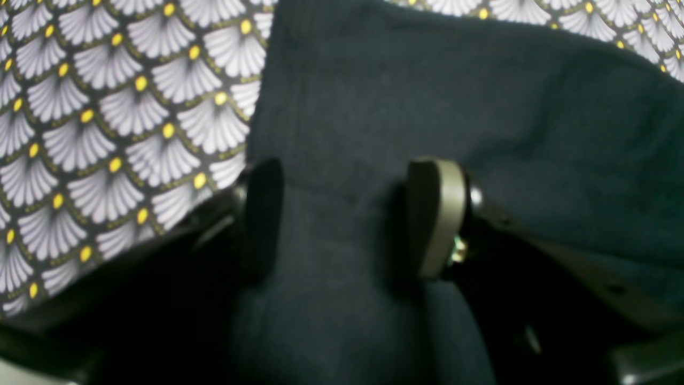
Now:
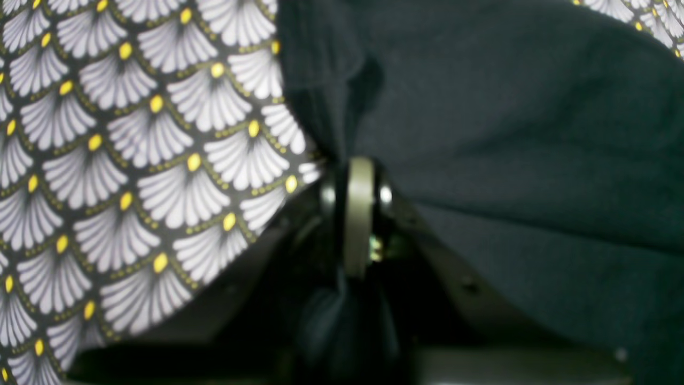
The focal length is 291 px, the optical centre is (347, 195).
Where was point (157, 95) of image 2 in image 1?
[169, 123]
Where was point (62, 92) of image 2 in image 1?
[83, 120]
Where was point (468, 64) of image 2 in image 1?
[443, 91]
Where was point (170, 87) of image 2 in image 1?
[180, 116]
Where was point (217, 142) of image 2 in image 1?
[221, 162]
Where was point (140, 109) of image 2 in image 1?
[154, 135]
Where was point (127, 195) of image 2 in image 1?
[143, 211]
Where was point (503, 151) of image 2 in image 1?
[474, 169]
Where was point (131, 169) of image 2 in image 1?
[147, 188]
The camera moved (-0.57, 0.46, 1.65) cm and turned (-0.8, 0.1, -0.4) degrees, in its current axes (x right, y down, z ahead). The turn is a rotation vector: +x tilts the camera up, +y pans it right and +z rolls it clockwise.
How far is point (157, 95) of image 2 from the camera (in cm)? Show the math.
Same point in image 1: (169, 123)
Lens distortion: small
Corrected for the turn = (169, 123) rotated by (0.8, -0.1, 0.4) degrees = (168, 117)
Parallax in y = 117 − 95 = 22 px
Pixels from centre = 117 − 195 = -78 px
Depth = (focal length × move down − pixels from centre × move ahead) ÷ parallax = (291 × 0.46 − (-78) × 1.65) ÷ 22 = (133.86 − (-128.7)) ÷ 22 = 262.56 ÷ 22 = 11.9 cm
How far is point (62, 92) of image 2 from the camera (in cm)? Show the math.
Same point in image 1: (83, 120)
Lens distortion: small
Corrected for the turn = (83, 120) rotated by (0.8, -0.1, 0.4) degrees = (82, 114)
Parallax in y = 114 − 92 = 22 px
Pixels from centre = 114 − 195 = -81 px
Depth = (focal length × move down − pixels from centre × move ahead) ÷ parallax = (291 × 0.46 − (-81) × 1.65) ÷ 22 = (133.86 − (-133.65)) ÷ 22 = 267.51 ÷ 22 = 12.2 cm
